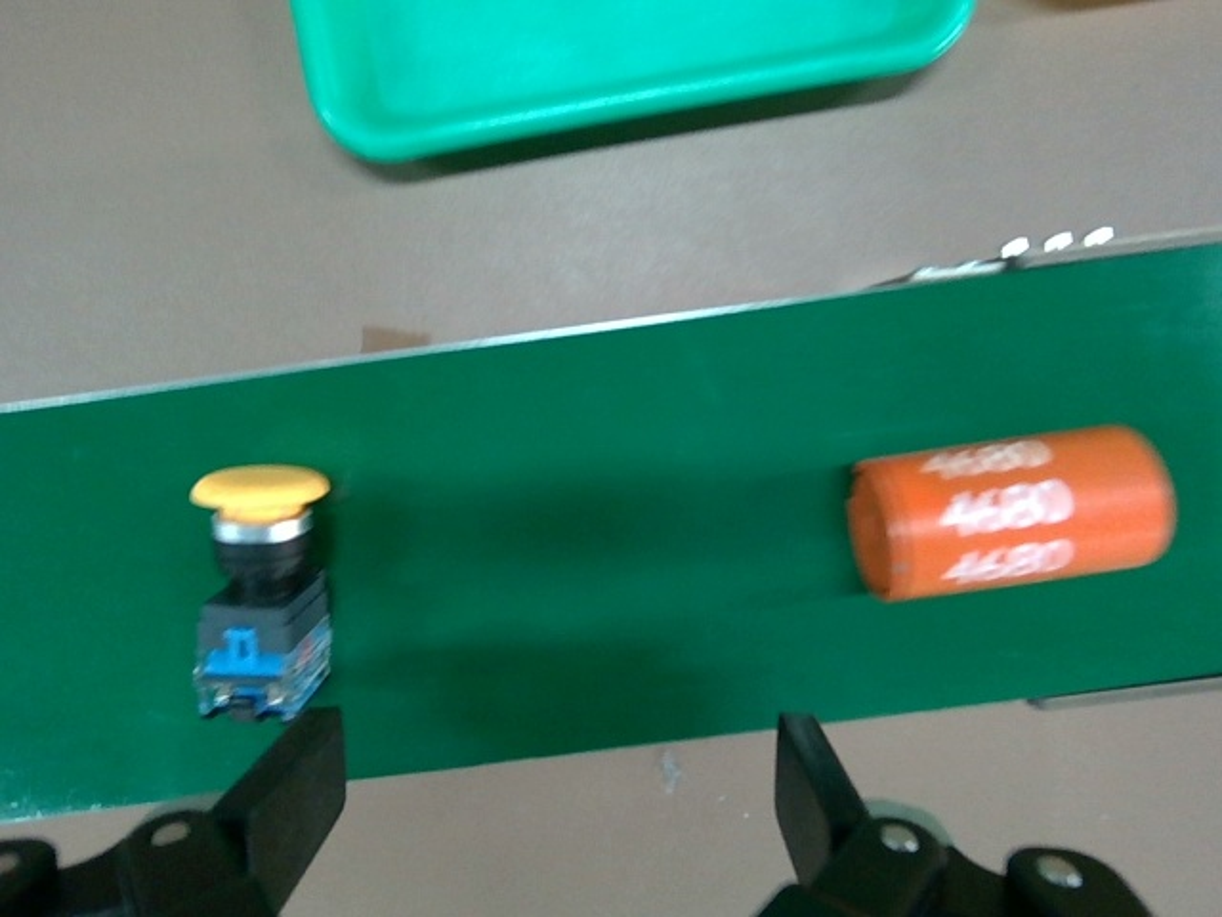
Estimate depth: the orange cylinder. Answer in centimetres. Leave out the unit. 21.9
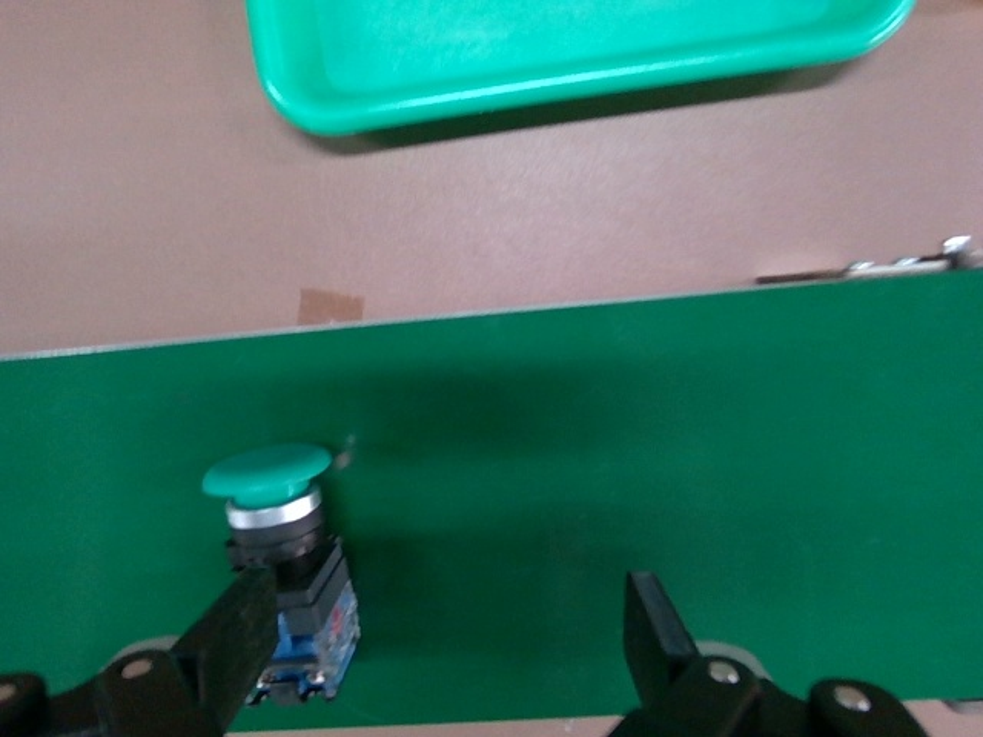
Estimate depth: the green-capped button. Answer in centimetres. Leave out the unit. 18.1
